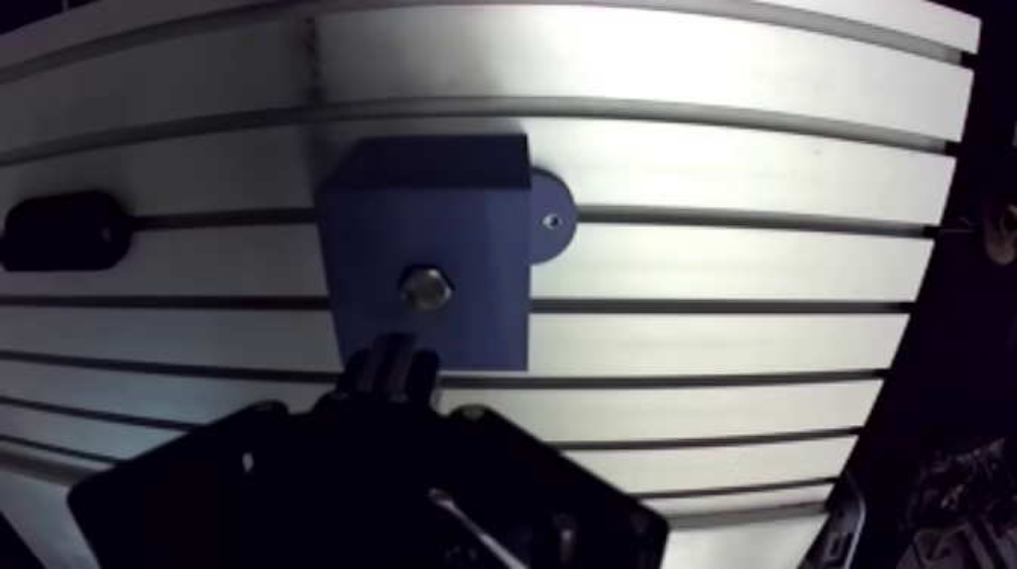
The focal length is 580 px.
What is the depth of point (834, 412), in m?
0.328
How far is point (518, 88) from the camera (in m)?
0.234
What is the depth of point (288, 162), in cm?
25.4
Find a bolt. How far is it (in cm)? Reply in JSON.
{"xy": [426, 286], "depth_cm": 20.3}
